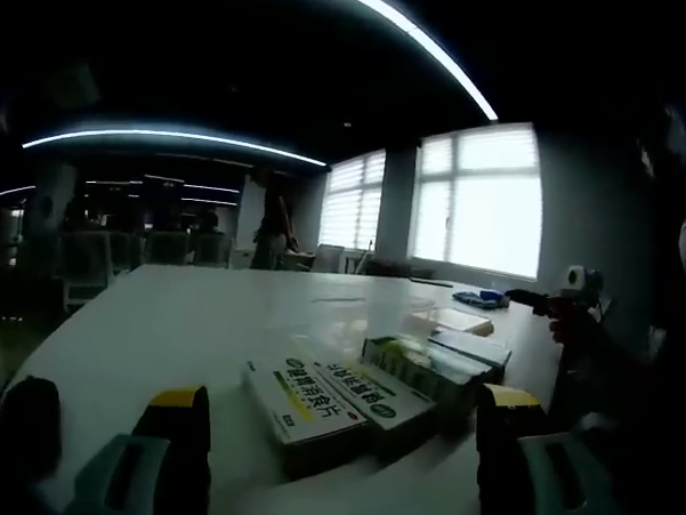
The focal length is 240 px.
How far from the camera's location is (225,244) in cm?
296.1

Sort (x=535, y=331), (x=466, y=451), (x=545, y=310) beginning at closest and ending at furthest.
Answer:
(x=466, y=451) → (x=545, y=310) → (x=535, y=331)

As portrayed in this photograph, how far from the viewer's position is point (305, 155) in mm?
4435

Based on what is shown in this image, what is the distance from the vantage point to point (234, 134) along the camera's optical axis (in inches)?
144.07

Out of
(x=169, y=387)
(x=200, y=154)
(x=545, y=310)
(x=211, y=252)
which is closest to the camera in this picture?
(x=169, y=387)

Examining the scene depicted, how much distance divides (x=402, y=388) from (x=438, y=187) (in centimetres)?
295.2

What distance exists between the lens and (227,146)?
3.90 metres

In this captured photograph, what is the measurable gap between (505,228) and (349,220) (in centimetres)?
254.3

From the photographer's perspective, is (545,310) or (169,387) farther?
(545,310)

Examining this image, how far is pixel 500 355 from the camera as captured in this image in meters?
0.27

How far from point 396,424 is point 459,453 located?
0.225 feet

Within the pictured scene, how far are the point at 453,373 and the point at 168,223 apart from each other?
11.732 ft

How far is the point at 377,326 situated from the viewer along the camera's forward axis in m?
0.47

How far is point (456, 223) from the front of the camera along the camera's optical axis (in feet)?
8.25

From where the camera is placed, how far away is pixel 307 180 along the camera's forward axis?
536.5cm

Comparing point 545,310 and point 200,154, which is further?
point 200,154

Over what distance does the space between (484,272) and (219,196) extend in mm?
4887

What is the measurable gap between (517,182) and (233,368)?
2.69m

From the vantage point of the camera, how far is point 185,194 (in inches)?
158.36

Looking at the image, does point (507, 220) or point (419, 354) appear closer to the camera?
point (419, 354)

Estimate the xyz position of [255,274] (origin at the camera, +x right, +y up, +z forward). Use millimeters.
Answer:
(-370, -68, 966)

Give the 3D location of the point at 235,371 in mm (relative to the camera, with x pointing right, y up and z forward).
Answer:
(-120, -124, 226)

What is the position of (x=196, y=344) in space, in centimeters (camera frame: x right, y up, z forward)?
(-19.9, -11.3, 26.8)
